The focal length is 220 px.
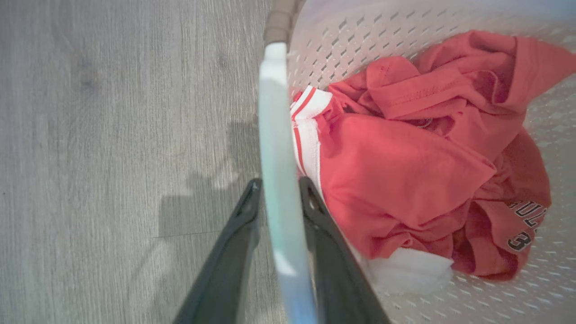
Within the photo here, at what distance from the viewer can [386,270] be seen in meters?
0.18

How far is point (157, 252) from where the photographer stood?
8.44 inches

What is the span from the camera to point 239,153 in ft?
0.76

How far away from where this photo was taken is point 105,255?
0.686ft

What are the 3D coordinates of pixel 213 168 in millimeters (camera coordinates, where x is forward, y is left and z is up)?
(226, 76, -13)

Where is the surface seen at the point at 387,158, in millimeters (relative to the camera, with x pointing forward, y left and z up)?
(179, -82, -3)

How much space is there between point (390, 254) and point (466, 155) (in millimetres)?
101

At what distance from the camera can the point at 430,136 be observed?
0.18 metres

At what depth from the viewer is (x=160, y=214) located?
21.7cm

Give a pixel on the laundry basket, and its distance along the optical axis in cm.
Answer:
(342, 40), 14.0 cm

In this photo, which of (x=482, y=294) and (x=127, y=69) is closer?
(x=482, y=294)

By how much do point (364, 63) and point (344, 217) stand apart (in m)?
0.13

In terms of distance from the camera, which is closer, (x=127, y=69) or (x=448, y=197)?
(x=448, y=197)

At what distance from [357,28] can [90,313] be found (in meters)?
0.34

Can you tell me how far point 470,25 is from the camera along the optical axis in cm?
16.4

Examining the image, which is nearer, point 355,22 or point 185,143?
point 355,22

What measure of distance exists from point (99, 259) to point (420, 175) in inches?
12.13

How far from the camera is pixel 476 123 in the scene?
0.596ft
